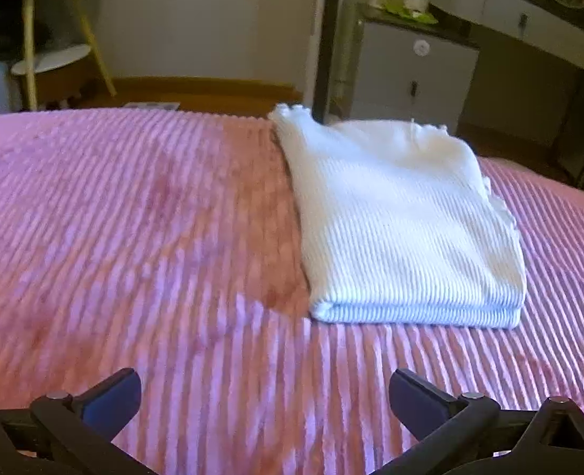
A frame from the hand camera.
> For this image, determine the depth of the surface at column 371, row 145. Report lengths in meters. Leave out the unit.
0.373
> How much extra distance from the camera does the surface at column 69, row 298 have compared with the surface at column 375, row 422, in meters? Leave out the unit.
0.045
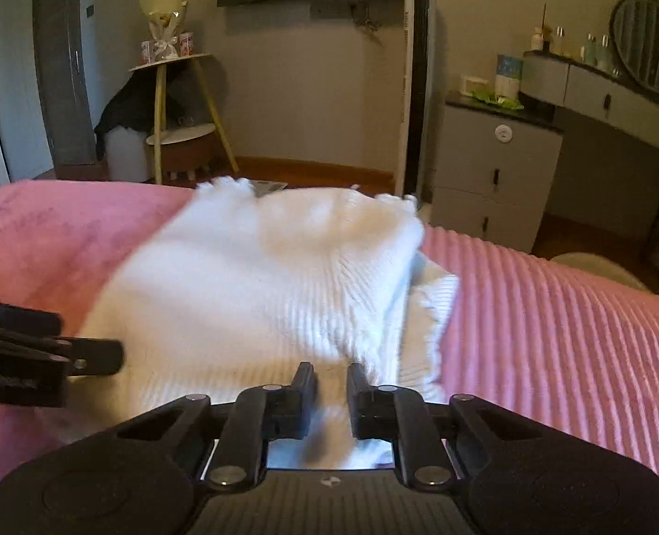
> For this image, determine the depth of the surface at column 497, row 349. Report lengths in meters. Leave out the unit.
0.204
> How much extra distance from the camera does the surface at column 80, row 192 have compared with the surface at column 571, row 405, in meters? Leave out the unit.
0.304
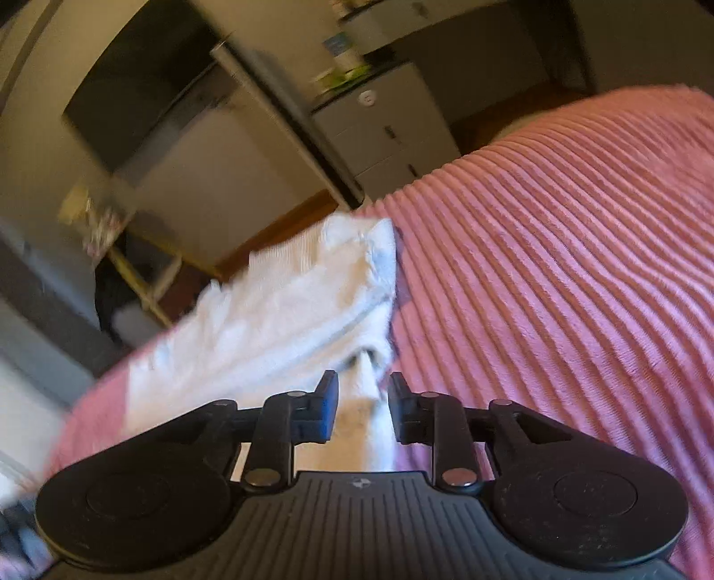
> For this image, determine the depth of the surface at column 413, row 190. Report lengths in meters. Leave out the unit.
0.327
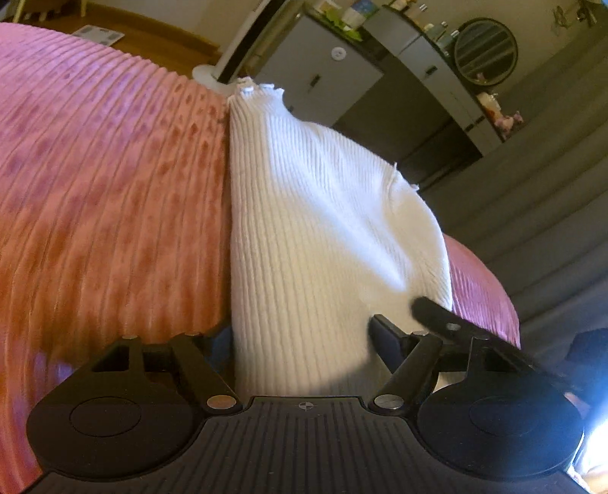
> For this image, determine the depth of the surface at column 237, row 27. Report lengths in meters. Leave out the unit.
1.069
